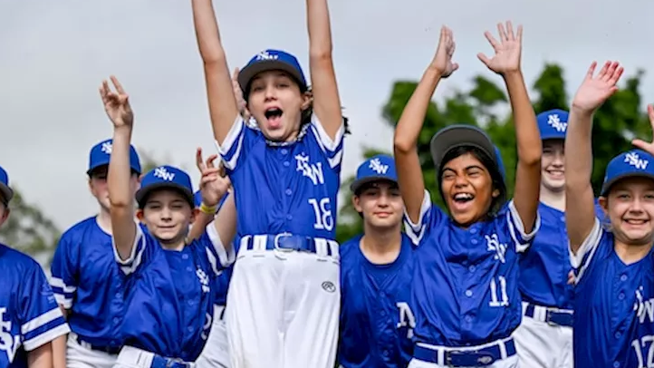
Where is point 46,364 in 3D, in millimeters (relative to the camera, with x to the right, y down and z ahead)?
(-1402, 904, 7931)

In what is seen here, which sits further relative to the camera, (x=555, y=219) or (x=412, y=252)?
(x=555, y=219)

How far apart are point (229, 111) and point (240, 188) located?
1.25 feet

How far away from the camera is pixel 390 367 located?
28.8 ft

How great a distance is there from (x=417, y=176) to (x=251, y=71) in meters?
1.01

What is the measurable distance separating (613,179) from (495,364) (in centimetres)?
135

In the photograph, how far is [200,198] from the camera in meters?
9.34

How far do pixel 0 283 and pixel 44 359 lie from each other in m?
0.45

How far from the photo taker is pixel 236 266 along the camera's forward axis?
7670 millimetres

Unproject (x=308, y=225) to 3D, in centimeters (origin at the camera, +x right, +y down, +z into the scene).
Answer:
(-9, 20, 761)

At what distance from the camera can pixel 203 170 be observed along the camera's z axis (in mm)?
8482

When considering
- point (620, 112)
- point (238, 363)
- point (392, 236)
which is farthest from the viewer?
point (620, 112)

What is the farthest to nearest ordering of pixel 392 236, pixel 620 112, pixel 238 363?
pixel 620 112 → pixel 392 236 → pixel 238 363

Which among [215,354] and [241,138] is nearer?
[241,138]

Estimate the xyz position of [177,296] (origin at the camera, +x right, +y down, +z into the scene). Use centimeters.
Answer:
(-80, 60, 852)

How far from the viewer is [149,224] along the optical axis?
349 inches

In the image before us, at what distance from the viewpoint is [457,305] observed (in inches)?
299

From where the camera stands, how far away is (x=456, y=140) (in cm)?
788

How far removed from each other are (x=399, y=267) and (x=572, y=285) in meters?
0.99

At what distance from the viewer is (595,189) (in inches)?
947

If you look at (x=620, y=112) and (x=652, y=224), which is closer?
(x=652, y=224)

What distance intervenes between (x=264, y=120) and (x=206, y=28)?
53 cm

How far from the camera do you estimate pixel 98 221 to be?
10.0 meters
